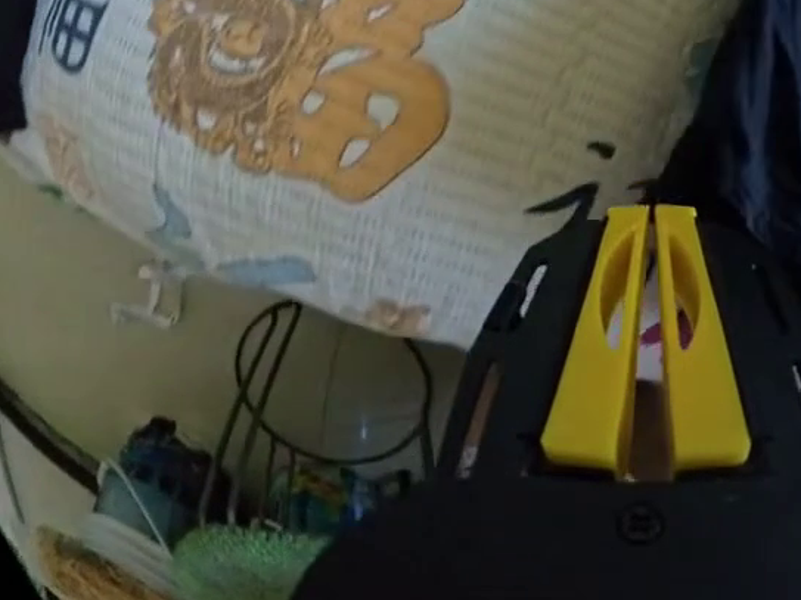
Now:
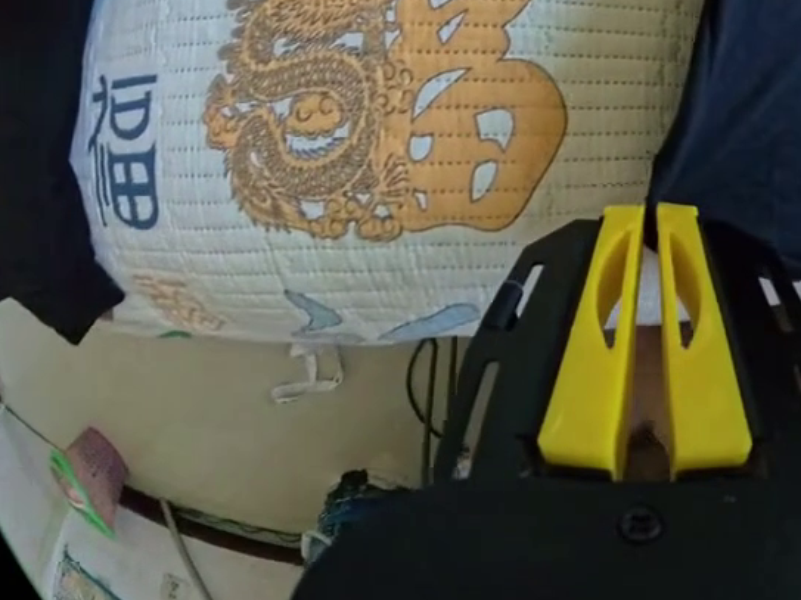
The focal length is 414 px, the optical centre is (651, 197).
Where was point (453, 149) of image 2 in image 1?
[338, 116]
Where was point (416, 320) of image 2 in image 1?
[254, 261]
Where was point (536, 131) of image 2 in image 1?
[414, 128]
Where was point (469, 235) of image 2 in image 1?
[325, 197]
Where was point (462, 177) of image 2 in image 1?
[336, 143]
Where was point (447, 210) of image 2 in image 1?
[314, 167]
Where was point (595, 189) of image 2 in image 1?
[449, 198]
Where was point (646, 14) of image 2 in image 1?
[548, 61]
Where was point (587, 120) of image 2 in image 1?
[463, 134]
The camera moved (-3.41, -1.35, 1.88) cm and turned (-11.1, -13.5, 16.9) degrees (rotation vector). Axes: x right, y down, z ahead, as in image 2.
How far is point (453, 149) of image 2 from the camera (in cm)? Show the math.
Same point in image 1: (338, 116)
Lens distortion: too large to triangulate
Estimated depth ≈ 19.8 cm
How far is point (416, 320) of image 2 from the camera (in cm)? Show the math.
Same point in image 1: (254, 261)
Lens distortion: too large to triangulate
Estimated depth ≈ 21.7 cm
